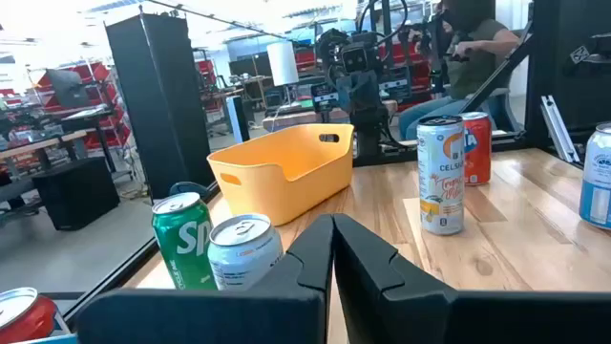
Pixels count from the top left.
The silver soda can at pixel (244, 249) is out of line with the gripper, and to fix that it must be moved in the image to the right.
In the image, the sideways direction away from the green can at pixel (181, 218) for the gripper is right.
